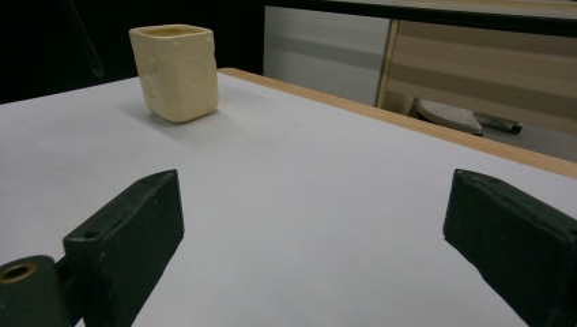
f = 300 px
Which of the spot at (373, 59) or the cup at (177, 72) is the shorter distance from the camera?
the cup at (177, 72)
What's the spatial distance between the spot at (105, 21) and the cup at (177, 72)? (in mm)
677 millimetres
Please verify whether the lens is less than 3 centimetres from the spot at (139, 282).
no
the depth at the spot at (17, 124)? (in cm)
37.6 centimetres
